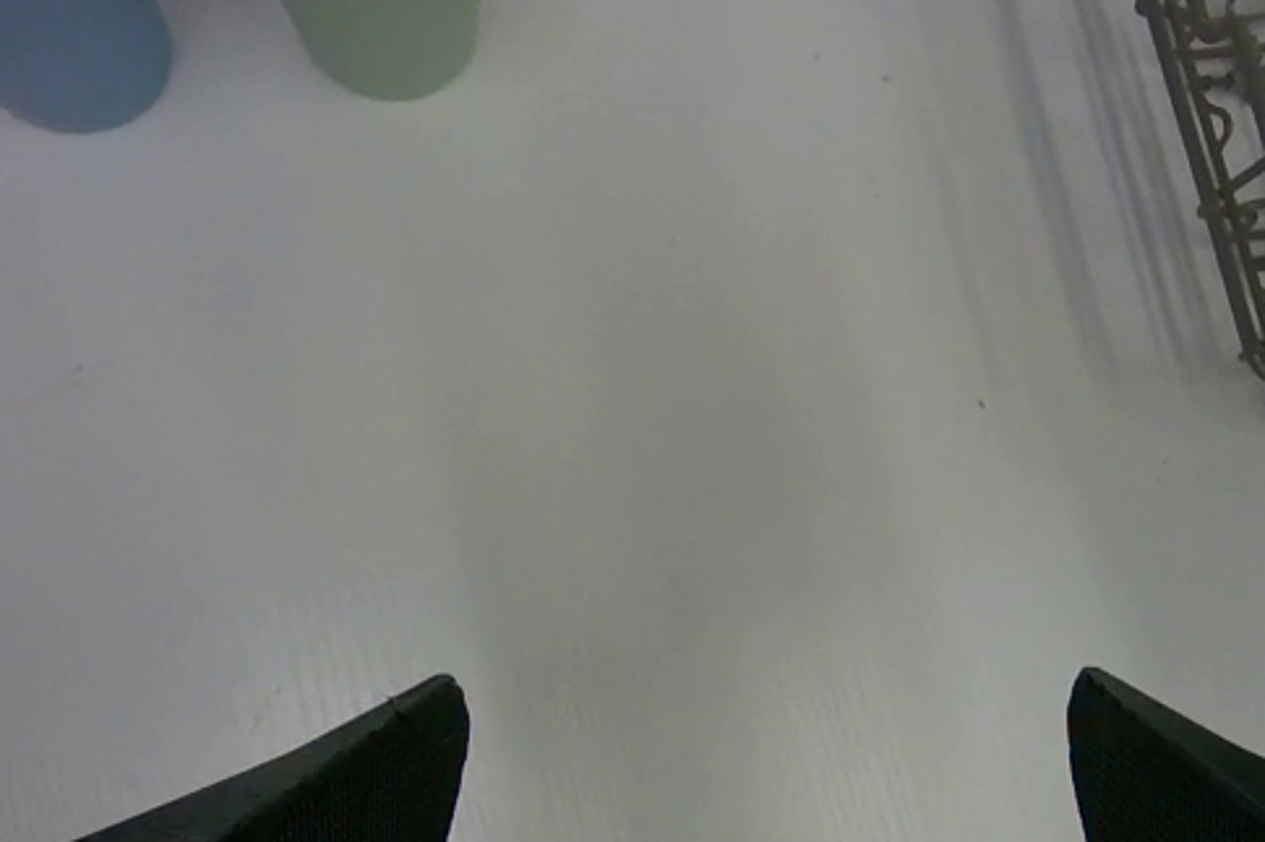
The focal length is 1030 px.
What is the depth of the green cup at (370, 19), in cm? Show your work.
Real span ≈ 5.9 cm
Edge pixels: (290, 19), (478, 19)
Span in the image = 478 - 290 = 188 px
Distance = focal length · real span / span in the image = 1030 · 5.9 / 188 = 32.3 cm
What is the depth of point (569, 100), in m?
0.377
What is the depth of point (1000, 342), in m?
0.407
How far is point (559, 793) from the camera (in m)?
0.350
